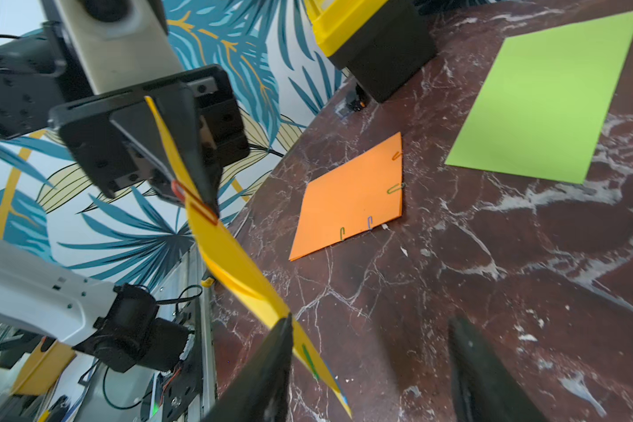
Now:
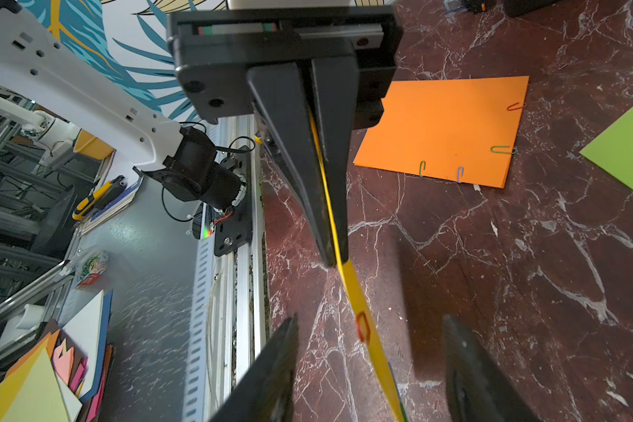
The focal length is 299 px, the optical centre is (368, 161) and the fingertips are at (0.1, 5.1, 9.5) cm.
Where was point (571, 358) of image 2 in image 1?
[485, 326]
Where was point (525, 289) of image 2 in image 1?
[437, 287]
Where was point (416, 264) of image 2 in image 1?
[351, 318]
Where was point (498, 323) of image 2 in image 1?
[425, 330]
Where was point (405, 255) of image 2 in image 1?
[341, 316]
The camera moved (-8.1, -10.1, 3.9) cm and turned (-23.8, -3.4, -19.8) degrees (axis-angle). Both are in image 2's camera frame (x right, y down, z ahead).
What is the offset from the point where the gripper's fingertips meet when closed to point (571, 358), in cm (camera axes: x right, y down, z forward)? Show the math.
Match in image 1: (485, 326)
Lens distortion: small
Corrected for the turn = (485, 326) rotated by (23.8, 3.4, 19.8) degrees = (452, 219)
Disparity in y = 219 − 358 = -139 px
Pixels from centre = 219 − 161 = 58 px
Depth = (focal length × move down − pixels from centre × move ahead) ÷ disparity = (299 × (-10.1) − 58 × 3.9) ÷ (-139) = (-3019.9 − 226.2) ÷ (-139) = -3246.1 ÷ (-139) = 23.4 cm
Right of the camera ≈ 15.9 cm
Down from the camera ≈ 14.4 cm
From the fingertips = (right, down, depth) − fingertips = (15.9, 14.4, 23.4) − (0.1, 5.1, 9.5) = (15.8, 9.3, 13.9) cm
Would closing now pinch that exact spot? no
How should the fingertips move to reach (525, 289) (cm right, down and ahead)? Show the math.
Match in image 1: (437, 287)
Lens distortion: small
Corrected for the turn = (437, 287) rotated by (23.8, 3.4, 19.8) degrees = (426, 176)
Disparity in y = 176 − 289 = -113 px
Pixels from centre = 176 − 161 = 15 px
Depth = (focal length × move down − pixels from centre × move ahead) ÷ disparity = (299 × (-10.1) − 15 × 3.9) ÷ (-113) = (-3019.9 − 58.5) ÷ (-113) = -3078.4 ÷ (-113) = 27.2 cm
Right of the camera ≈ 14.2 cm
Down from the camera ≈ 10.9 cm
From the fingertips = (right, down, depth) − fingertips = (14.2, 10.9, 27.2) − (0.1, 5.1, 9.5) = (14.1, 5.8, 17.7) cm
Would closing now pinch that exact spot? no
